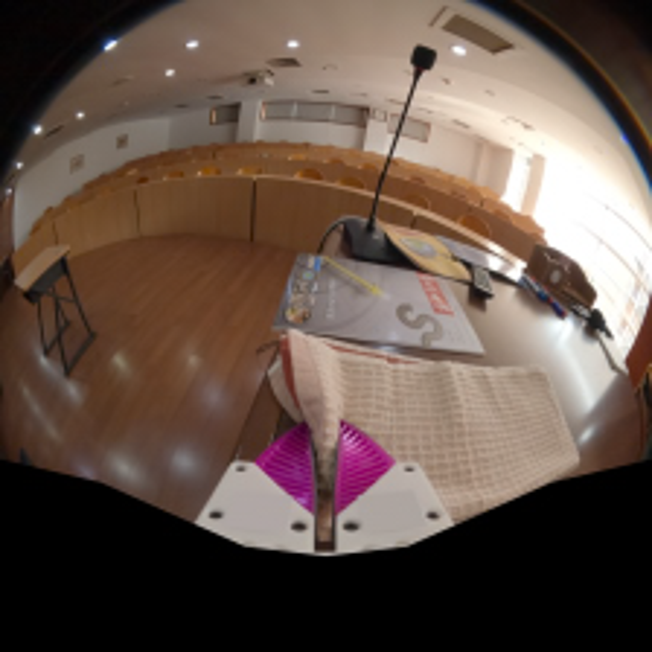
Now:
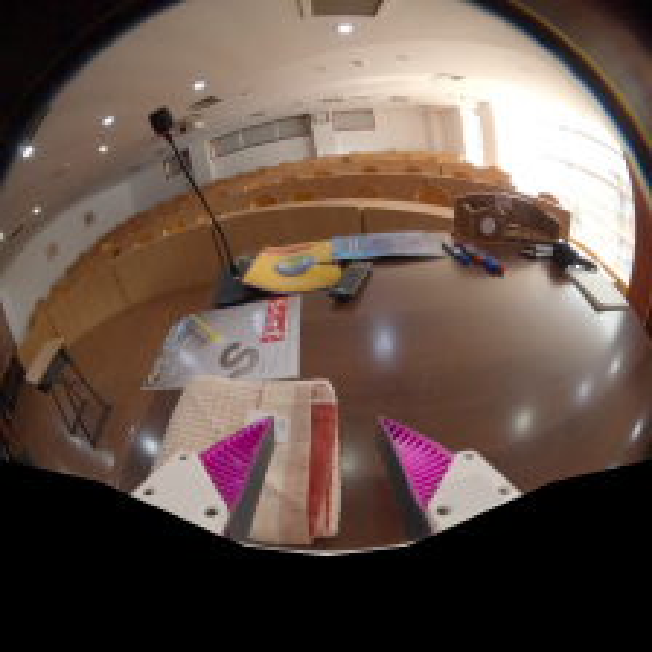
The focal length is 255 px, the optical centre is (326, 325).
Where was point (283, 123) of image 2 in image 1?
[341, 108]
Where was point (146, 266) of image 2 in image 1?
[171, 201]
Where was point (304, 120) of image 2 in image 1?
[362, 112]
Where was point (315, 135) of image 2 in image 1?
[368, 130]
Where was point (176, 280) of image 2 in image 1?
[197, 224]
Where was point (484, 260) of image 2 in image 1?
[554, 303]
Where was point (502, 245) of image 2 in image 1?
[558, 295]
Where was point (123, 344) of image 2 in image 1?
[125, 274]
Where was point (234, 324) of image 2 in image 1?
[391, 284]
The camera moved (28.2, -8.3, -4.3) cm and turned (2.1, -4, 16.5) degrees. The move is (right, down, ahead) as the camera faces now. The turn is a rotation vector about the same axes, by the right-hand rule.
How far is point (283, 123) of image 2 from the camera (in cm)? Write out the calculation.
In image 1: (341, 108)
Lens distortion: too large to triangulate
Depth ~ 533.0 cm
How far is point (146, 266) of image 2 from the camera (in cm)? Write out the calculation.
In image 1: (171, 201)
Lens distortion: too large to triangulate
Depth ~ 271.9 cm
